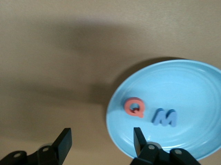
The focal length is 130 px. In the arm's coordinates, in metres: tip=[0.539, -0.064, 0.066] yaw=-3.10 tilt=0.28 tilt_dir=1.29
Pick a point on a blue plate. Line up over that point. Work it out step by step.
Blue plate: pixel (193, 82)
Going straight down, the gripper lands at: (106, 110)
Offset right in the picture ~ 0.129 m
Offset up in the picture ~ 0.042 m
Picture right, in the arm's axes = (cos(yaw), sin(yaw)) = (cos(-3.10), sin(-3.10)) = (-0.999, -0.042)
Picture up, in the arm's axes = (-sin(yaw), cos(yaw)) = (0.042, -0.999)
Move = offset right * picture right + offset up * picture up = 0.129 * (-0.999, -0.042) + 0.042 * (0.042, -0.999) = (-0.127, -0.047) m
New position = tip + move = (0.539, -0.064) + (-0.127, -0.047) = (0.412, -0.111) m
Distance to move = sqrt((-0.127)**2 + (-0.047)**2) = 0.135 m
Lined up already (within 0.02 m)? 0.135 >= 0.02, so no
